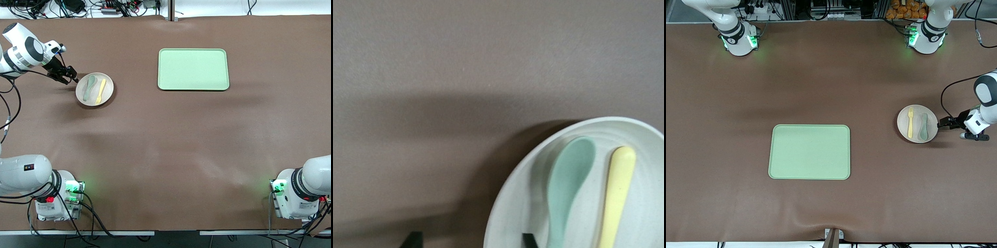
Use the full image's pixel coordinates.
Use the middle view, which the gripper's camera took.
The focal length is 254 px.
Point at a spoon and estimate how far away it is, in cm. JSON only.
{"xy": [567, 187], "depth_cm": 20.6}
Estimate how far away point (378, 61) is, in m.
0.16
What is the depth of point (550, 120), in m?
0.20
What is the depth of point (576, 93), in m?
0.20
